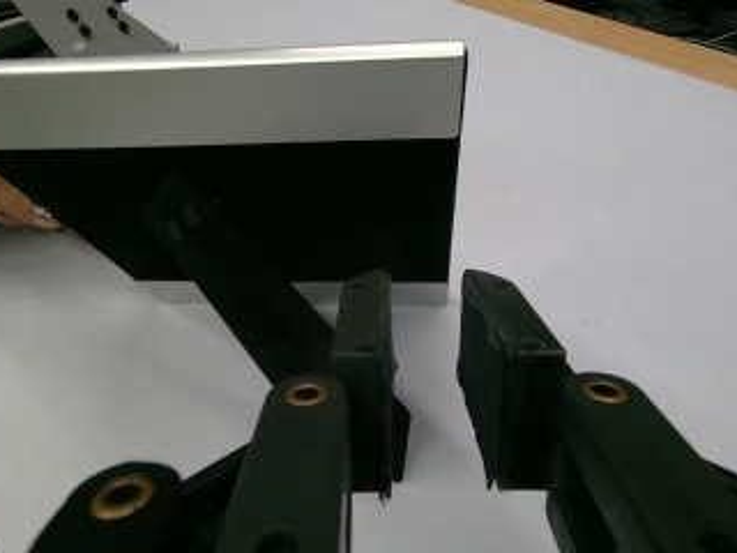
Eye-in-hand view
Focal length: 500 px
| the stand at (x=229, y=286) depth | 18.0 centimeters |
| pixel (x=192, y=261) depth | 18.4 centimeters |
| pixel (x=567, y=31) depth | 47.6 centimeters |
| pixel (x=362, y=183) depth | 17.2 centimeters |
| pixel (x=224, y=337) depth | 25.8 centimeters |
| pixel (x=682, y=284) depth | 26.1 centimeters |
